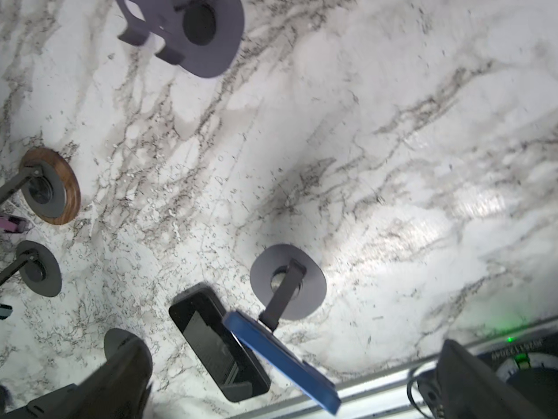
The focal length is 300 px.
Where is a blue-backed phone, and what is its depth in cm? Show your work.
Position in the image: (282, 361)
Endpoints: (227, 314), (340, 405)
Size in pixels = sqrt((340 - 227)^2 + (405 - 314)^2) = 145 px
True size: about 6.6 cm
Depth = focal length * true size / size in pixels = 300 * 6.6 / 145 = 13.7 cm
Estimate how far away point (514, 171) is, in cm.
24.5
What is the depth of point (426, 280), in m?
0.286
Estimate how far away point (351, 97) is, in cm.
26.4
